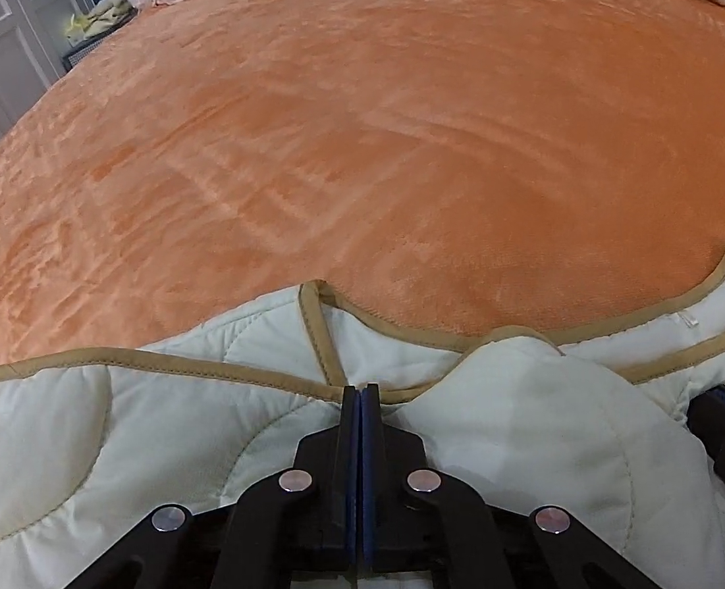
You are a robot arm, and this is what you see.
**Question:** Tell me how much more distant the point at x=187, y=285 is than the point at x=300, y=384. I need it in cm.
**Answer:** About 4.1 cm.

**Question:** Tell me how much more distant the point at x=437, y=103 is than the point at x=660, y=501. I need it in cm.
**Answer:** About 13.7 cm.

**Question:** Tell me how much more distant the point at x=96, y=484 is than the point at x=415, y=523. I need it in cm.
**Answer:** About 2.7 cm.

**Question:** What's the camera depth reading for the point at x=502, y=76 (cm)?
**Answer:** 21.6 cm from the camera.

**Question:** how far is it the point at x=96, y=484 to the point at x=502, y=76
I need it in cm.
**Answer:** About 28.3 cm.

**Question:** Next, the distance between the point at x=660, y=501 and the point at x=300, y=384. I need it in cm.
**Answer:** That's roughly 10.3 cm.

